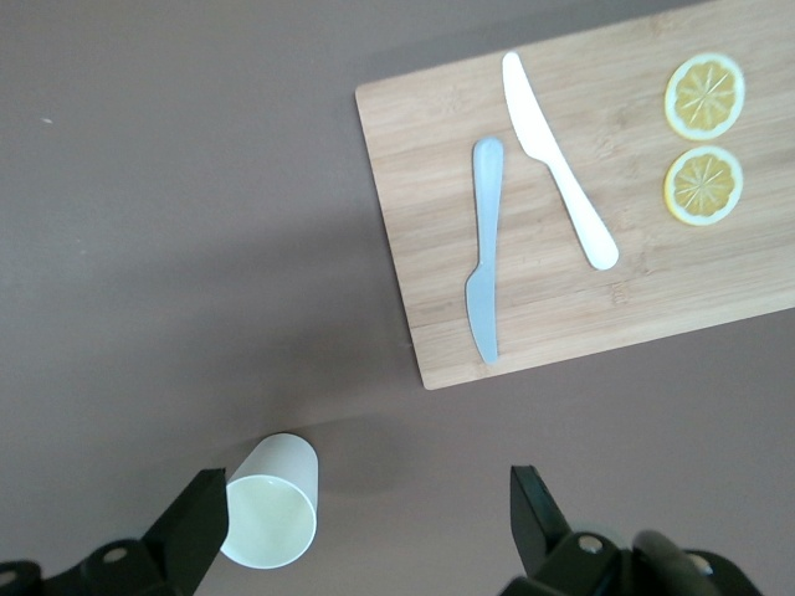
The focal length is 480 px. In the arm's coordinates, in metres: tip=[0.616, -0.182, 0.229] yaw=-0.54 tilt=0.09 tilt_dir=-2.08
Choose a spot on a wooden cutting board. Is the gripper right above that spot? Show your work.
Wooden cutting board: pixel (585, 311)
Spot straight below the gripper: (383, 314)
Error right in the picture ≈ 0.163 m
Error up in the picture ≈ 0.003 m
Picture right, in the arm's axes = (cos(yaw), sin(yaw)) = (cos(-0.54), sin(-0.54)) = (0.858, -0.514)
Picture up, in the arm's axes = (-sin(yaw), cos(yaw)) = (0.514, 0.858)
Move = error right × picture right + error up × picture up = 0.163 × (0.858, -0.514) + 0.003 × (0.514, 0.858) = (0.141, -0.081) m
Target = tip + move = (0.616, -0.182) + (0.141, -0.081) = (0.757, -0.263) m
Length of the move = √(0.141² + (-0.081)²) = 0.163 m
Lined up (within 0.02 m)? 0.163 ≥ 0.02, so no
